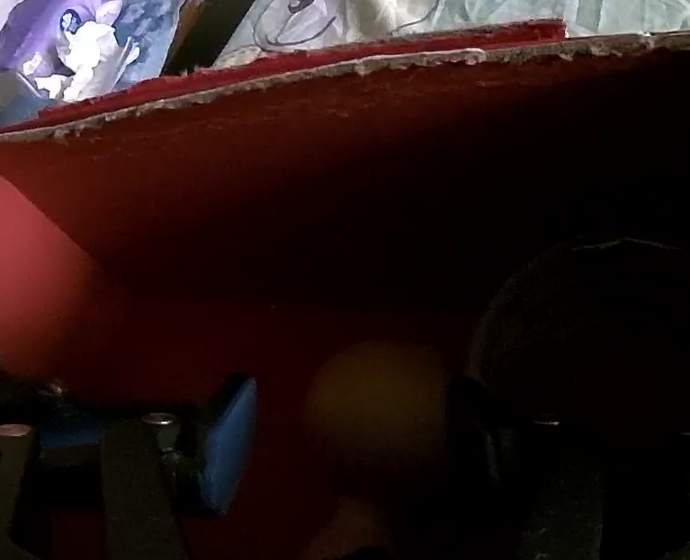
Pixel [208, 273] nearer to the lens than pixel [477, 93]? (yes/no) No
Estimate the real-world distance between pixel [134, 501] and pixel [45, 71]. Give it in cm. 56.5
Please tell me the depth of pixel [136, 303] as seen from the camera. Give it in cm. 33.0
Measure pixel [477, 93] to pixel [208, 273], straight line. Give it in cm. 16.6
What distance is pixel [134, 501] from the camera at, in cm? 7.2
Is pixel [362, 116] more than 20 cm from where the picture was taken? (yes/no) No
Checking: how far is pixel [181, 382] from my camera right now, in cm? 29.3
